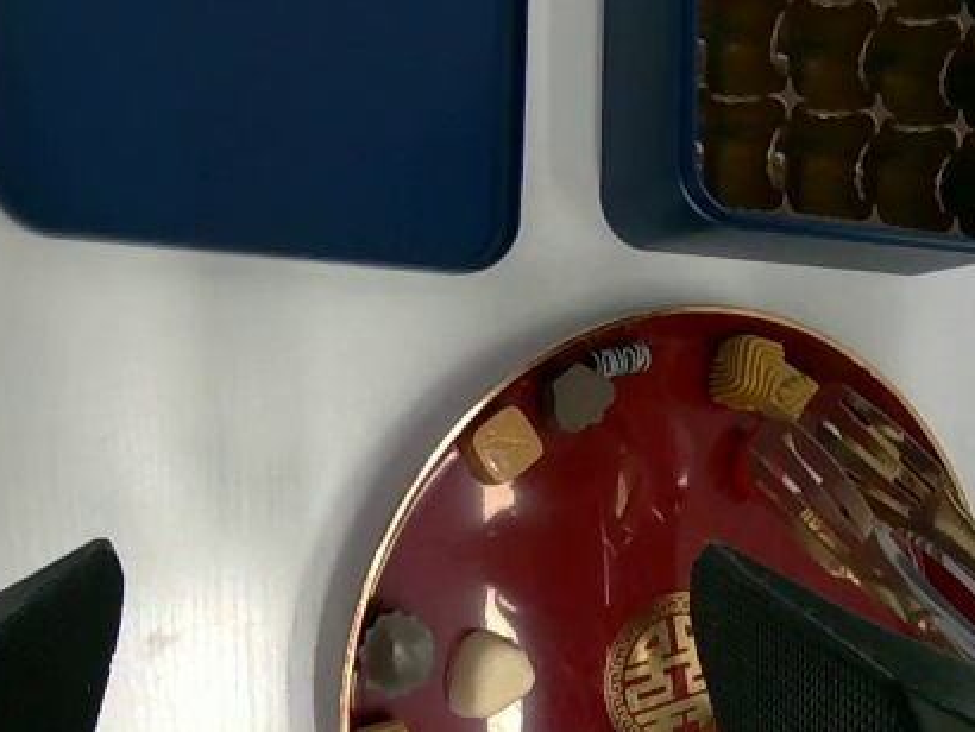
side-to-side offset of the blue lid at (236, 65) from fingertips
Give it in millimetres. 61 millimetres left
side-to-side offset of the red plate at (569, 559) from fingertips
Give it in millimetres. 61 millimetres right
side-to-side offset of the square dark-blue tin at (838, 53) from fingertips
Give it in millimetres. 178 millimetres right
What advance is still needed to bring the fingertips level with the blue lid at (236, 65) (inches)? 9.2 inches
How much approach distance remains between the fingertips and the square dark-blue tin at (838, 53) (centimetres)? 29.4 centimetres
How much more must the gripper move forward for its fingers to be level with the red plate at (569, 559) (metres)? 0.124 metres
